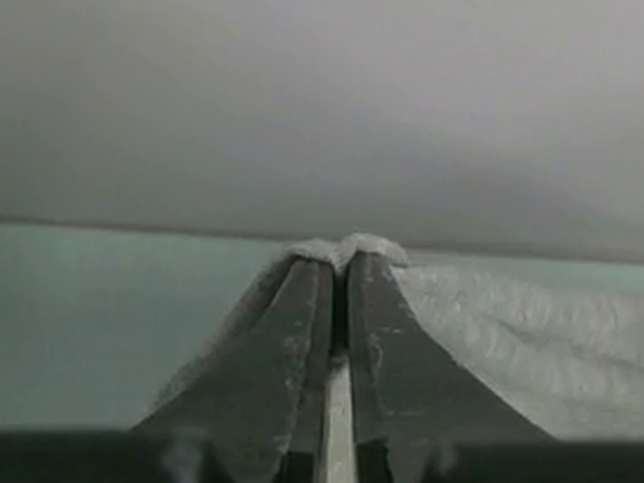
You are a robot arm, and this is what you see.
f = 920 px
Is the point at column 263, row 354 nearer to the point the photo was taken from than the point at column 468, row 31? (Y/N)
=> Y
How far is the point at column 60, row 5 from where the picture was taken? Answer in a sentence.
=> The point at column 60, row 5 has a depth from the camera of 23.6 centimeters.
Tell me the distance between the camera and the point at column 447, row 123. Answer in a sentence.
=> The distance between the lens and the point at column 447, row 123 is 30.2 centimeters.
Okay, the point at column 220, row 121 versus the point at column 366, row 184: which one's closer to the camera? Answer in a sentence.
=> From the camera's viewpoint, the closer of the point at column 220, row 121 and the point at column 366, row 184 is the point at column 220, row 121.
